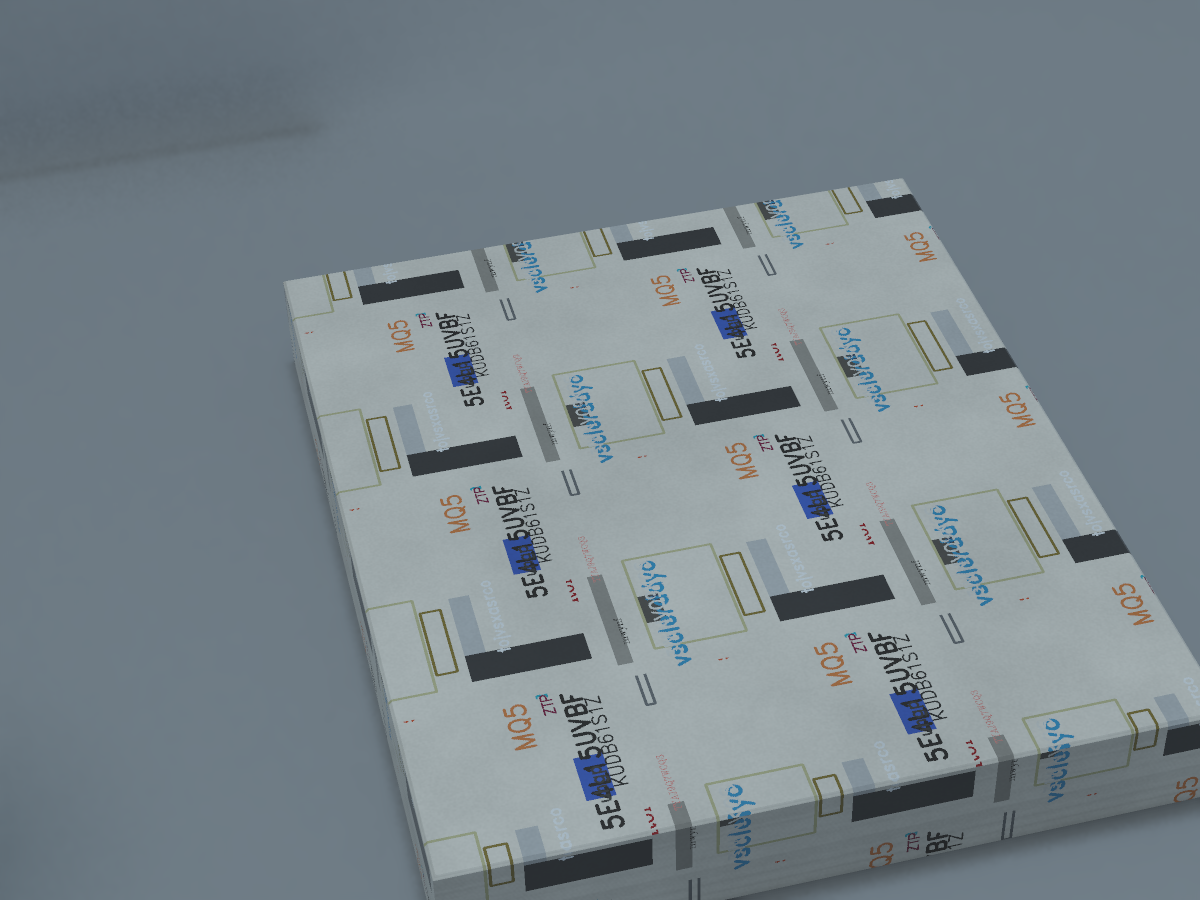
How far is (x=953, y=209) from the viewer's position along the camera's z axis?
754 mm

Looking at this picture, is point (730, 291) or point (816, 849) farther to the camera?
point (730, 291)

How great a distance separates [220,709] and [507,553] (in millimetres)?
81

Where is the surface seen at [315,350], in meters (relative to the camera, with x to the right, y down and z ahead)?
(-0.077, -0.027, 0.662)

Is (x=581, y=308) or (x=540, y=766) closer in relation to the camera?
(x=540, y=766)

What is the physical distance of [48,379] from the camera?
2.304ft

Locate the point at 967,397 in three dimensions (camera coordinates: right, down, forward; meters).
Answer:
(0.097, -0.014, 0.640)

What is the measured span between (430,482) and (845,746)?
5.32 inches

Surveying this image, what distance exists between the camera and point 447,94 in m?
0.812

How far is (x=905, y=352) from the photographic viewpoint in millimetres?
655

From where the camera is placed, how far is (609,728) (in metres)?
0.554

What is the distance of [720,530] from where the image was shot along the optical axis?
0.603 m

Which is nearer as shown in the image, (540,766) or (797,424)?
(540,766)

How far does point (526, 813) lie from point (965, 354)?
19.5 cm

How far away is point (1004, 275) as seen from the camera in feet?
2.388

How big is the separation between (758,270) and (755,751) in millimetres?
181

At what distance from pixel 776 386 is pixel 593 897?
0.164 meters

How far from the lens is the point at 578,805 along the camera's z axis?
1.762ft

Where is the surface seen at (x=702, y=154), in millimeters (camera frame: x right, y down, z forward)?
(33, -95, 781)

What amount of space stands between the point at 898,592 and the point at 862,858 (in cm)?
6.7

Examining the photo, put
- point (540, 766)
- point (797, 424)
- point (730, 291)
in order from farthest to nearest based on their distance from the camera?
point (730, 291), point (797, 424), point (540, 766)

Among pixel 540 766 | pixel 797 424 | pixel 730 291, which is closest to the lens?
pixel 540 766

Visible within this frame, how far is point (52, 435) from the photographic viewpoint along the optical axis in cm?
68.3
